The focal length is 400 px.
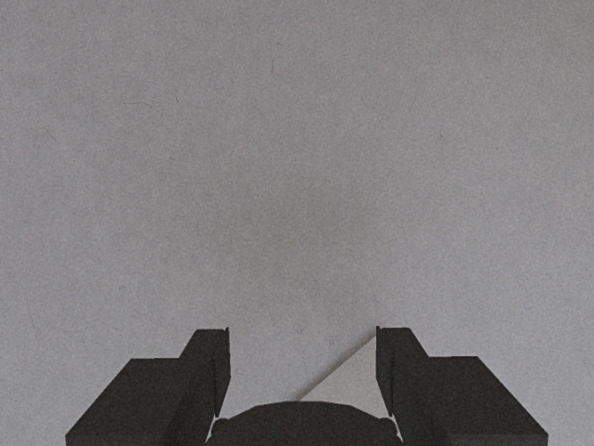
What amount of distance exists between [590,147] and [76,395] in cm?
46.1

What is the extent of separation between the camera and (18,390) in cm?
22.4

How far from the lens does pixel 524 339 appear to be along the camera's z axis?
27.6 centimetres

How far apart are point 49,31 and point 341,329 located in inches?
14.92

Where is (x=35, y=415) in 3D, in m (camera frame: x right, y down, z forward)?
(-0.143, 0.105, 0.219)

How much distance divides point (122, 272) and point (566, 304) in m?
0.312

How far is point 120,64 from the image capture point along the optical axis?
0.364m

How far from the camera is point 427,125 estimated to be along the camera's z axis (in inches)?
14.60

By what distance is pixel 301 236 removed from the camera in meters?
0.296

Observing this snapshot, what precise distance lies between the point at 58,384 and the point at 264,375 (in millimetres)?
117

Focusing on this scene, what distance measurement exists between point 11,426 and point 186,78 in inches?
11.34

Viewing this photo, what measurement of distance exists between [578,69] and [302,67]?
30.7 cm

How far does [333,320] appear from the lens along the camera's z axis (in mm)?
266

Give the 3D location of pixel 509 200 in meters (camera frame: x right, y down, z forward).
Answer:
(0.176, -0.019, 0.336)

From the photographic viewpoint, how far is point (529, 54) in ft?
1.466

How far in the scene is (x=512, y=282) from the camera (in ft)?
0.975

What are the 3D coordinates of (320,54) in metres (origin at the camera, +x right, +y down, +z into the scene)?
(0.024, -0.169, 0.405)

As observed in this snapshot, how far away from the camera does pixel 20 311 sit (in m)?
0.245
